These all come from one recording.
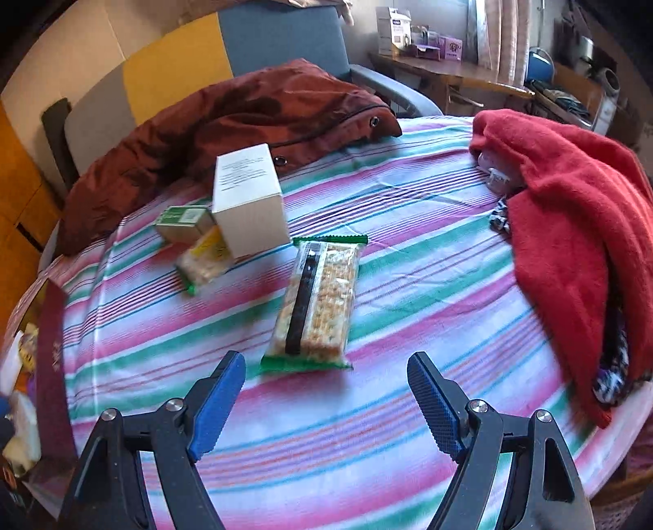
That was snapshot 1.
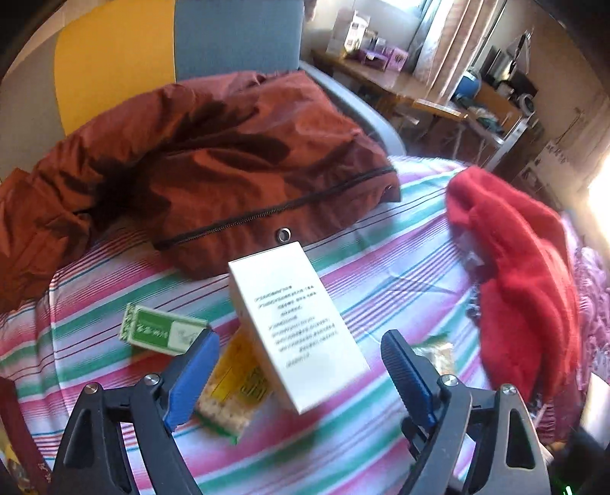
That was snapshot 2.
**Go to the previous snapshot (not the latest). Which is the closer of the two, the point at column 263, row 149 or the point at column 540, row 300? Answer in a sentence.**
The point at column 540, row 300 is in front.

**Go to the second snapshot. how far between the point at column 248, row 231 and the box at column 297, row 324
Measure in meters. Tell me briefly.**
Close to 0.104 metres.

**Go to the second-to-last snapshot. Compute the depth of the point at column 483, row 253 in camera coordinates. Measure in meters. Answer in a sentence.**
It's roughly 0.194 metres from the lens.

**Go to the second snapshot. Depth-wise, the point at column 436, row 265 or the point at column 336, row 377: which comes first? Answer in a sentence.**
The point at column 336, row 377 is nearer.

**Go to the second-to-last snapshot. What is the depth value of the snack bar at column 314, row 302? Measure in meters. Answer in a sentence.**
I'd estimate 0.169 metres.

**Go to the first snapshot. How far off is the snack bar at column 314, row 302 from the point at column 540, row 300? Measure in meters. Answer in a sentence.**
That's roughly 0.188 metres.

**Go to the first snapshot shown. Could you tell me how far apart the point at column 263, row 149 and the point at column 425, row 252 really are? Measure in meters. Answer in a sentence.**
My estimate is 0.174 metres.

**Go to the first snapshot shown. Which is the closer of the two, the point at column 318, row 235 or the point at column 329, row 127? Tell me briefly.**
the point at column 318, row 235

